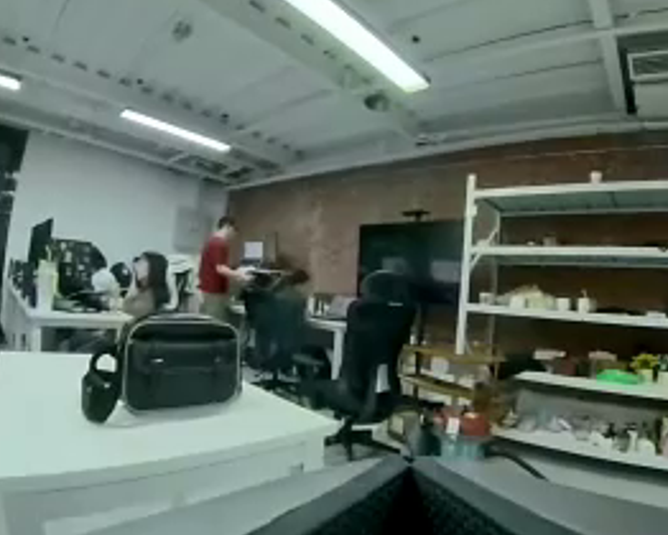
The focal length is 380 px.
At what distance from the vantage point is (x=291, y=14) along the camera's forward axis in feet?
7.666

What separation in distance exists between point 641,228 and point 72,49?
4.814 m

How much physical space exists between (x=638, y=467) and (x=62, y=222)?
585.1 cm

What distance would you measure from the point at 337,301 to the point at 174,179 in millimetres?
2987

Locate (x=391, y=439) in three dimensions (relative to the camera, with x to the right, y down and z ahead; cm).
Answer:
(37.2, 118.7, 247.4)

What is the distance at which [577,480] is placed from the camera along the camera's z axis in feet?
5.780

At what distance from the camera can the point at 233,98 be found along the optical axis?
3.663 metres

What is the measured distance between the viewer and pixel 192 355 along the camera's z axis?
0.738 m

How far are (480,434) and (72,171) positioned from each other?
4969 mm

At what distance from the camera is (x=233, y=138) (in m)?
4.362

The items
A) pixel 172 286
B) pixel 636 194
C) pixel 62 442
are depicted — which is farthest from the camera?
pixel 172 286

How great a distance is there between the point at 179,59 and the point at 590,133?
11.425ft

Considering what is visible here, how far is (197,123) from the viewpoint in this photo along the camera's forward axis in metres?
4.049

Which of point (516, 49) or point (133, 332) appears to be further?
point (516, 49)

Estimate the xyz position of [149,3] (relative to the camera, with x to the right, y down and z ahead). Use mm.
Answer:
(-1332, -1815, 2306)

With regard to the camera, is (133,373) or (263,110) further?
(263,110)

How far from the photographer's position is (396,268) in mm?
3405

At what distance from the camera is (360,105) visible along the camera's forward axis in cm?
348.7

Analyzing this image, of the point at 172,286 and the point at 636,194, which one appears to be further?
the point at 172,286

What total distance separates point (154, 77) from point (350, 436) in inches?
138.65

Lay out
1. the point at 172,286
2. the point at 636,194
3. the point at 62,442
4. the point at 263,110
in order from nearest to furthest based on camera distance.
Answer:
the point at 62,442
the point at 636,194
the point at 172,286
the point at 263,110

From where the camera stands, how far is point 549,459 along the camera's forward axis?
204.5 cm

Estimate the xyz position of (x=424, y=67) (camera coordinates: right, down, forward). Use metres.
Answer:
(0.644, -1.515, 2.639)
